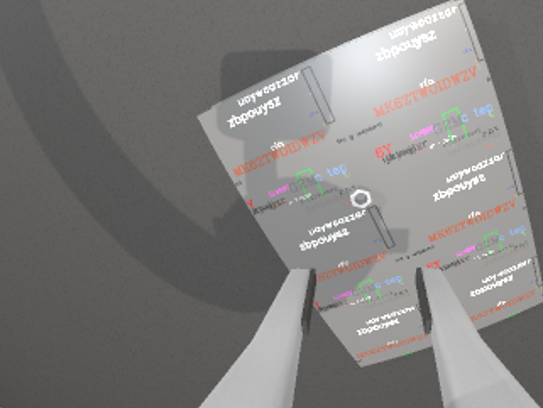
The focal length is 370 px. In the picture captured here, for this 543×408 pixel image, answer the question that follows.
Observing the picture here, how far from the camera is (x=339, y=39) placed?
16.5 cm

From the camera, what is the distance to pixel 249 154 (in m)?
0.185

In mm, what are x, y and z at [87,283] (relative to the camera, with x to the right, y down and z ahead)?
(-161, 72, 296)

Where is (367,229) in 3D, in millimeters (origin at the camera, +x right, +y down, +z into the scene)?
(50, 14, 193)

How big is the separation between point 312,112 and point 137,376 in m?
0.337

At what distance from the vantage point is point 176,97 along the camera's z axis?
0.198 m

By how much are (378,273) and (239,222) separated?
0.087 meters

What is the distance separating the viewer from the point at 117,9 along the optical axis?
181 millimetres

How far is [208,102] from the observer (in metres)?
0.195

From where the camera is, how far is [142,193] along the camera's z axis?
0.769 ft

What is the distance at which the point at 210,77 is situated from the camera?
188mm

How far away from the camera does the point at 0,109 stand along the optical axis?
234mm
